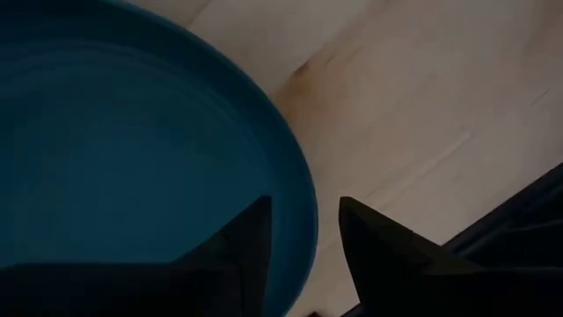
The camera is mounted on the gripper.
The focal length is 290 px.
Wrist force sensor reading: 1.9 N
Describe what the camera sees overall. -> The picture is dim, with a large, dark teal, round-edged object like a plate filling much of the left side. It lies on a pale wooden surface, and two dark gripper fingers reach in from the bottom. Something dark that is hard to make out sits at the lower right.
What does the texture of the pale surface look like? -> It has a streaky wood grain with a darker brown patch.
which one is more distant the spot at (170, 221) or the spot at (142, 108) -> spot at (170, 221)
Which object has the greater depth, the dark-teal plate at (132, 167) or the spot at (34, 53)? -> dark-teal plate at (132, 167)
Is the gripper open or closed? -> It is open.
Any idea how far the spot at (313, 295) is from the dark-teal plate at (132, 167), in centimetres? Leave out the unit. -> 14.3
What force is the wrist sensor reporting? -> The wrist sensor is reporting 1.9 N.
